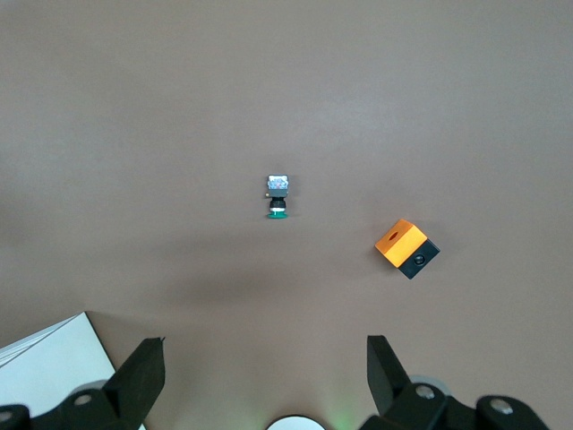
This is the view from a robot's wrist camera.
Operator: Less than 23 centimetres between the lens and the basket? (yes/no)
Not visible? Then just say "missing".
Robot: missing
